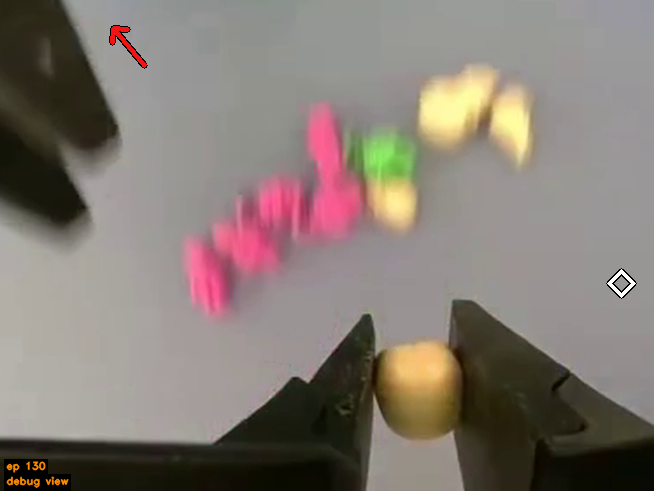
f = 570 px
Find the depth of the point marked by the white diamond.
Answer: 21.2 centimetres.
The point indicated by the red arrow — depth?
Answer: 36.1 centimetres.
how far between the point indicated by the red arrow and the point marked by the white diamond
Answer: 32.7 centimetres.
